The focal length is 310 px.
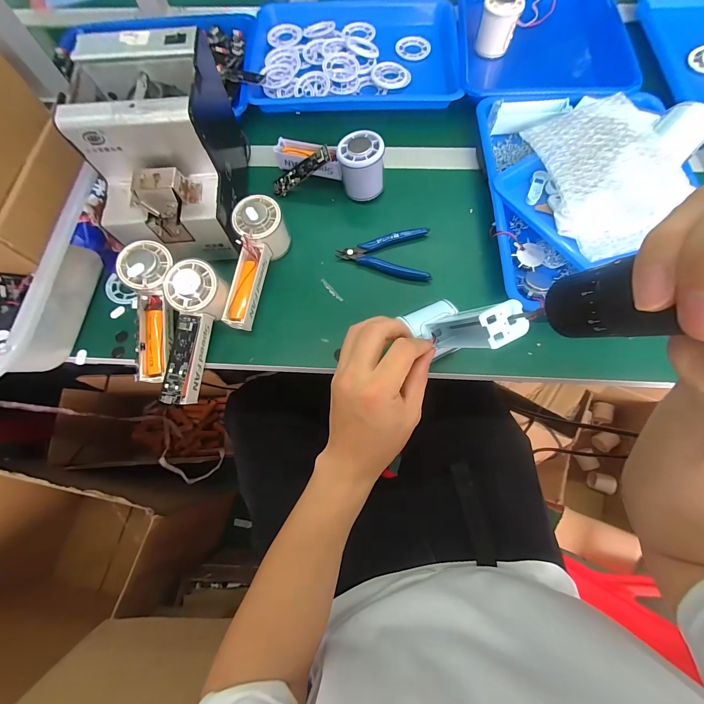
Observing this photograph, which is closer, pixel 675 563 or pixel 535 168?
pixel 675 563

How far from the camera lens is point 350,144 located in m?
0.378

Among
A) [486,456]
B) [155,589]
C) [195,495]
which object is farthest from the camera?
[195,495]

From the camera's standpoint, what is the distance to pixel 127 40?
0.996 feet

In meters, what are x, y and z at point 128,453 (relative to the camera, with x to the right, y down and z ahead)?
(-0.724, 0.329, 1.006)

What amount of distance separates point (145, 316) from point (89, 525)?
3.503ft

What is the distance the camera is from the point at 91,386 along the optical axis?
2.936 ft

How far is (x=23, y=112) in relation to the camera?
0.301m

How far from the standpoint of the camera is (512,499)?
16.86 inches

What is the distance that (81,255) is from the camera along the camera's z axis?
1.182 ft

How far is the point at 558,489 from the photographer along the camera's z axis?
0.816 metres

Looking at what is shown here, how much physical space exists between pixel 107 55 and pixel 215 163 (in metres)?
0.127

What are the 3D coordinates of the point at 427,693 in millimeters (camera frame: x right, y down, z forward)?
(59, 266, 242)

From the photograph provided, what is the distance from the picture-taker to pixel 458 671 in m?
0.256

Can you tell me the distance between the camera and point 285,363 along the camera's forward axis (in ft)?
1.311

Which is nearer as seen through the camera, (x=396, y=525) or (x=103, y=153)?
(x=103, y=153)

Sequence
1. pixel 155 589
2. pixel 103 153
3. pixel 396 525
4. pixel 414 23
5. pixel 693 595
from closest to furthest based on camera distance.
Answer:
pixel 693 595 < pixel 103 153 < pixel 396 525 < pixel 414 23 < pixel 155 589

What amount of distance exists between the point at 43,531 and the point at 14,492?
6.06 inches

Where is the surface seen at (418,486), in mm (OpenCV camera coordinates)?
(90, 183, 420)

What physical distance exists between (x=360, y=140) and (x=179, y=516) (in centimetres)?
89.0

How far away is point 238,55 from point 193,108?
12.74 inches

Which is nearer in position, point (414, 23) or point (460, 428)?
point (460, 428)

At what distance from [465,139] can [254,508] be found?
28.12 inches
